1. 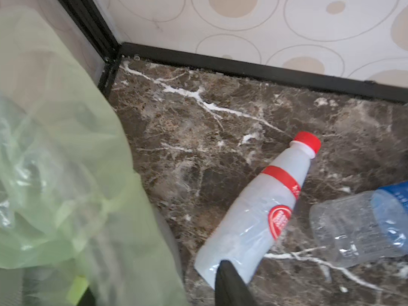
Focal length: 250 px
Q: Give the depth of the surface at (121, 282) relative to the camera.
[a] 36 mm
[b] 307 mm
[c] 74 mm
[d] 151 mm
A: [c]
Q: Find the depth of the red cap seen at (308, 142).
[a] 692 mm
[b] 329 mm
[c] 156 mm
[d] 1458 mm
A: [b]
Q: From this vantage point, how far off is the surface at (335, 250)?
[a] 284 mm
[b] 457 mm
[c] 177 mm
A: [a]
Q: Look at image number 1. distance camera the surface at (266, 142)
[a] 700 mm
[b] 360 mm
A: [b]
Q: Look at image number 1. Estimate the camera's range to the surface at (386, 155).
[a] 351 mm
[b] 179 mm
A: [a]
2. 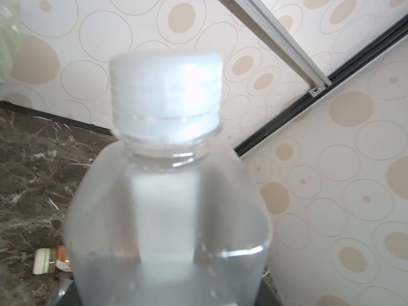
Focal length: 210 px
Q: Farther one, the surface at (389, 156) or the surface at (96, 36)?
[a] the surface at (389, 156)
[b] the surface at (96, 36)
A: [a]
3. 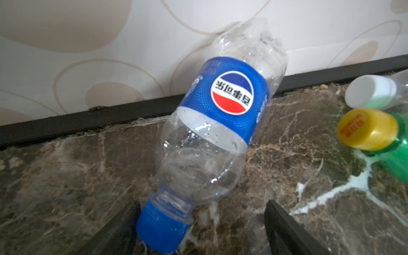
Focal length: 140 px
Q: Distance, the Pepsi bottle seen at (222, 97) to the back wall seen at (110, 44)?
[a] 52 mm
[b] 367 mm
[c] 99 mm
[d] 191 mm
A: [c]
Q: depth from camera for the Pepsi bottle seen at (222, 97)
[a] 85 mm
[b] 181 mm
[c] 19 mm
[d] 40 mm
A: [a]
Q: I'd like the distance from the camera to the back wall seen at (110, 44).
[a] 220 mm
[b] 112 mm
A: [b]
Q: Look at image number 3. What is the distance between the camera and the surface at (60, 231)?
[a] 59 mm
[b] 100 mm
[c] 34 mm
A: [b]
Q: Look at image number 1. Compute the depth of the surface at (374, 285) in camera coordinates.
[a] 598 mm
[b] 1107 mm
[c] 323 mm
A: [c]
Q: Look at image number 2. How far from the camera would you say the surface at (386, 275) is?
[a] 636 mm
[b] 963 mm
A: [a]
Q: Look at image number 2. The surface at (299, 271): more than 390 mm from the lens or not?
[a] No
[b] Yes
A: [b]
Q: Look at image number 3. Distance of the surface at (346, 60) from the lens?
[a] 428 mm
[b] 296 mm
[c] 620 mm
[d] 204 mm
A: [d]
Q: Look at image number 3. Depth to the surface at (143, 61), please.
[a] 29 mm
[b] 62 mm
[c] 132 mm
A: [c]
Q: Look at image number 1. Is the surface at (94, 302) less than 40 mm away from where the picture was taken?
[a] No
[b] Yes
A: [a]
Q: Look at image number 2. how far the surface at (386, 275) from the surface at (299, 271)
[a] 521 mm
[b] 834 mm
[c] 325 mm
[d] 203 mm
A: [d]
